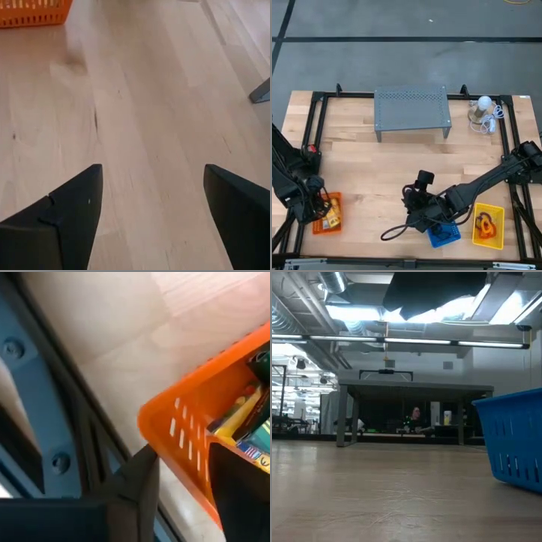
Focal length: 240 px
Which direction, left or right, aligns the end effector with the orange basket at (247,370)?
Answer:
right
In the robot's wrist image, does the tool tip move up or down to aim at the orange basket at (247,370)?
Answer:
up
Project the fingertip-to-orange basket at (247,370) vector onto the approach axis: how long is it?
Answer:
0.050 m
